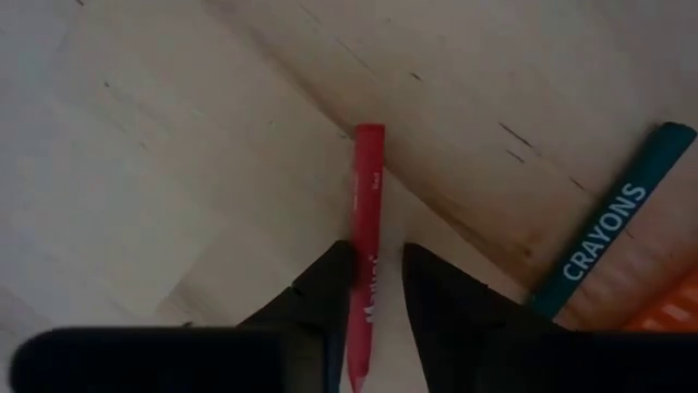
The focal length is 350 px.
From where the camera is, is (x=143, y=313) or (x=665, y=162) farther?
(x=143, y=313)

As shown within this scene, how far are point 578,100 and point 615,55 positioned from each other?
14 millimetres

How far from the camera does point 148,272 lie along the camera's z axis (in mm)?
110

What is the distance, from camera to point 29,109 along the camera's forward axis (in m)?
0.099

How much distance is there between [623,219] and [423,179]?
0.056 m

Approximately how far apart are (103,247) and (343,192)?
7.7 cm

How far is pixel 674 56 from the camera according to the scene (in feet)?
0.300

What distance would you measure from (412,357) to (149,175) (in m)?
0.099

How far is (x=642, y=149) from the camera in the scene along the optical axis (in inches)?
3.82

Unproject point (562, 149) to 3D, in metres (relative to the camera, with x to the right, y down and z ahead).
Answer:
(0.059, -0.014, 0.098)

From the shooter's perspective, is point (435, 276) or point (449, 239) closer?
point (435, 276)

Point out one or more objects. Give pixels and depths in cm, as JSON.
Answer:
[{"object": "teal crayon", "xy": [611, 223], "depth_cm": 9.7}, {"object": "red crayon", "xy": [366, 207], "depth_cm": 9.8}]

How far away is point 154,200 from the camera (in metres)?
0.105

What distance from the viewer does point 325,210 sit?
10.4 cm

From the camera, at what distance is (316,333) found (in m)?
0.057

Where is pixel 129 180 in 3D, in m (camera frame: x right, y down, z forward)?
(-0.065, -0.006, 0.103)

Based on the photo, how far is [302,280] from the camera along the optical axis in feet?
0.255
